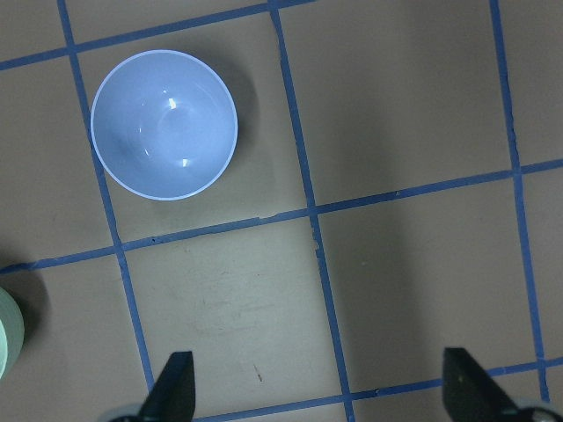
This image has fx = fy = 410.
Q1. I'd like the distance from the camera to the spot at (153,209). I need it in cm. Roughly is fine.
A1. 49 cm

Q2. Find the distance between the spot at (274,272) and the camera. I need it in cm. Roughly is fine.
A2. 50 cm

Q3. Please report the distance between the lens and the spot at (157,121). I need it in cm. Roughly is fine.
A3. 47 cm

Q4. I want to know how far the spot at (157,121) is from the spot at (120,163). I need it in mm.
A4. 68 mm

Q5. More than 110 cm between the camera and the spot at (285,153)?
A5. no

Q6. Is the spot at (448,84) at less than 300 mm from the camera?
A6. no

